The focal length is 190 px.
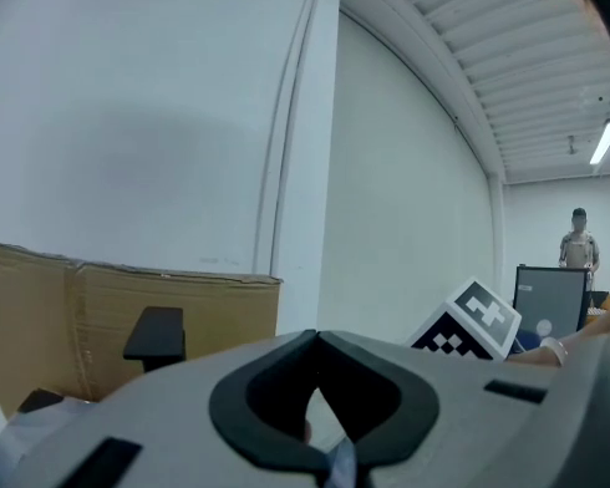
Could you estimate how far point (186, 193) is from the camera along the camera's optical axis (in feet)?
0.886

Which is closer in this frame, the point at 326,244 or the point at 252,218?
the point at 252,218

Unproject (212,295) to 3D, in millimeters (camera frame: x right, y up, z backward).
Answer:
(-134, -74, -253)

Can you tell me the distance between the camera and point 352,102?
2.383 ft

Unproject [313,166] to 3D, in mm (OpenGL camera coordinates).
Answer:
(15, 152, -350)

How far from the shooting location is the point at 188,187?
10.68 inches

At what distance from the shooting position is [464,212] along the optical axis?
151.7 centimetres

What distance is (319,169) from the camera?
356mm

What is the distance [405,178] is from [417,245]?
0.382 metres

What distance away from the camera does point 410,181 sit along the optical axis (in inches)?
36.67

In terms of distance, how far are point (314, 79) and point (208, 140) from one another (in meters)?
0.288

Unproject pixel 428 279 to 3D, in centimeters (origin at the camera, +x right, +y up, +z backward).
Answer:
(77.4, -22.7, -102.8)

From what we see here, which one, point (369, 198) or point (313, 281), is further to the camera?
point (369, 198)

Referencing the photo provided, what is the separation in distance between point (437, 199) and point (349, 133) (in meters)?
0.879

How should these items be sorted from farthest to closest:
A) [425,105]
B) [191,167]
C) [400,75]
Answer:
[425,105], [400,75], [191,167]

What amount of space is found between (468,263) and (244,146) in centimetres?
221.1

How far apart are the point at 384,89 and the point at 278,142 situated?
3.441 ft

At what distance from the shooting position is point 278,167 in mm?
331

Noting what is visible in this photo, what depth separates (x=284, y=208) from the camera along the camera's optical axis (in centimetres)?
32.3

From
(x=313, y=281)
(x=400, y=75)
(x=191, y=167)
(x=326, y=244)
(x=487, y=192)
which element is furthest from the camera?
(x=487, y=192)

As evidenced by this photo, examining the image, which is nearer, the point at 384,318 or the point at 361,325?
the point at 361,325

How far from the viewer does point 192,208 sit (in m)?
0.275

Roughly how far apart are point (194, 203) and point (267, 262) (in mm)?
153
